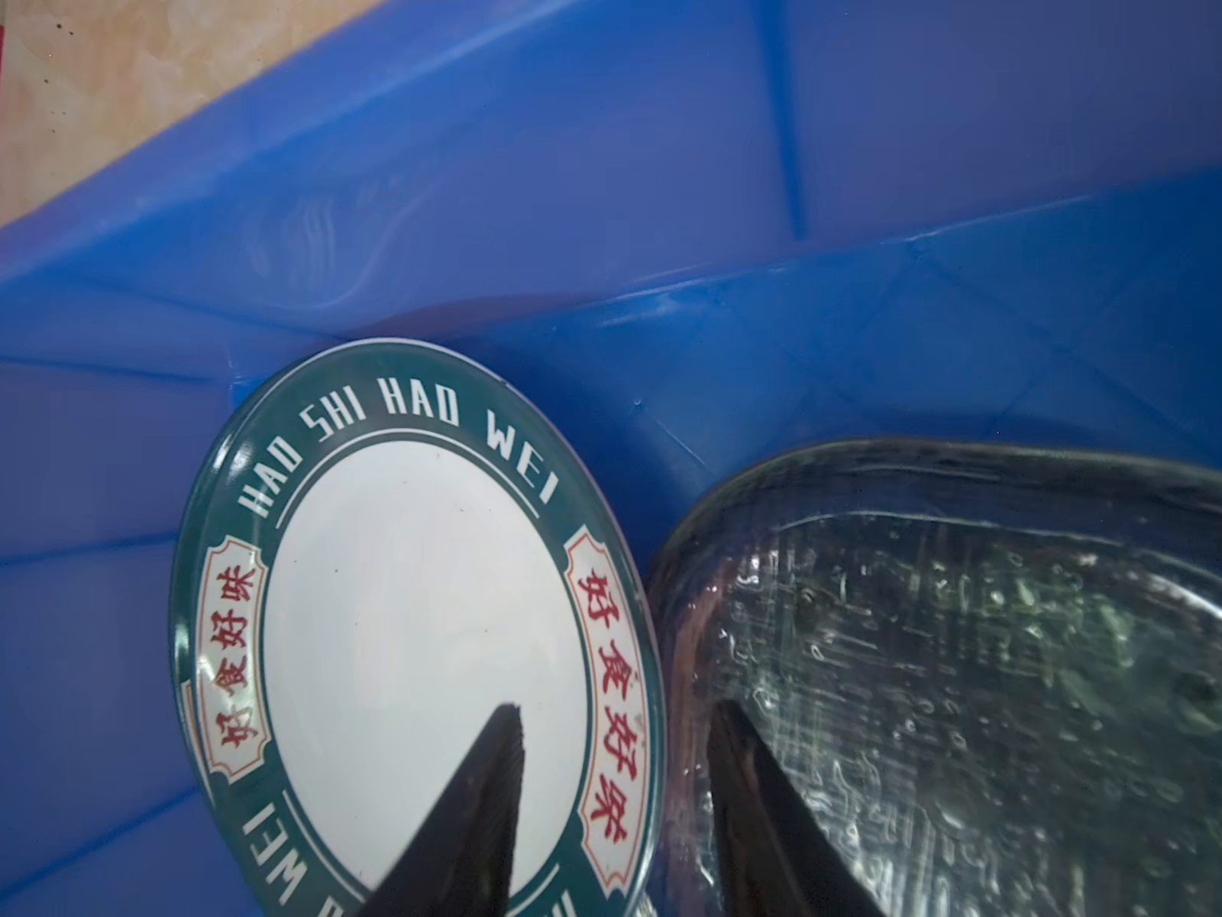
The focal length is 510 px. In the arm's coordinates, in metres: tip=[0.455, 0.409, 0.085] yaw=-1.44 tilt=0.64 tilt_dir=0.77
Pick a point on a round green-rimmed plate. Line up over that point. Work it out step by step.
Round green-rimmed plate: at (404, 575)
Going straight down, the gripper lands at: (649, 684)
Error right in the picture ≈ -0.086 m
Error up in the picture ≈ 0.013 m
Picture right, in the arm's axes = (cos(yaw), sin(yaw)) = (cos(-1.44), sin(-1.44)) = (0.130, -0.991)
Picture up, in the arm's axes = (-sin(yaw), cos(yaw)) = (0.991, 0.130)
Move = error right · picture right + error up · picture up = -0.086 · (0.130, -0.991) + 0.013 · (0.991, 0.130) = (0.002, 0.087) m
Goal = tip + move = (0.455, 0.409) + (0.002, 0.087) = (0.457, 0.496) m
Length of the move = √(0.002² + 0.087²) = 0.087 m
Lined up to begin with (within 0.02 m)? 0.087 ≥ 0.02, so no
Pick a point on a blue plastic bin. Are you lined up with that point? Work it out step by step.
Blue plastic bin: at (608, 192)
Going straight down, the gripper lands at: (649, 684)
Error right in the picture ≈ -0.001 m
Error up in the picture ≈ 0.095 m
Picture right, in the arm's axes = (cos(yaw), sin(yaw)) = (cos(-1.44), sin(-1.44)) = (0.130, -0.991)
Picture up, in the arm's axes = (-sin(yaw), cos(yaw)) = (0.991, 0.130)
Move = error right · picture right + error up · picture up = -0.001 · (0.130, -0.991) + 0.095 · (0.991, 0.130) = (0.094, 0.013) m
Goal = tip + move = (0.455, 0.409) + (0.094, 0.013) = (0.549, 0.422) m
Length of the move = √(0.094² + 0.013²) = 0.095 m
Lined up (within 0.02 m)? 0.095 ≥ 0.02, so no
